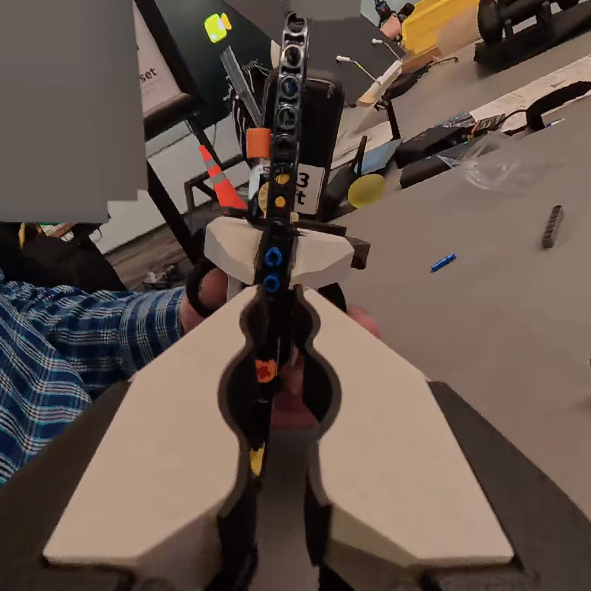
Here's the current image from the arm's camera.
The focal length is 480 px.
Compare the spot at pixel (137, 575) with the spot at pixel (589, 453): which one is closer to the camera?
The spot at pixel (137, 575)
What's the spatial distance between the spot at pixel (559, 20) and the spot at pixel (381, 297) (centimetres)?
Roughly 98.7 cm
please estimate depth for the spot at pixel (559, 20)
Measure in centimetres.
Roughly 107.5 cm
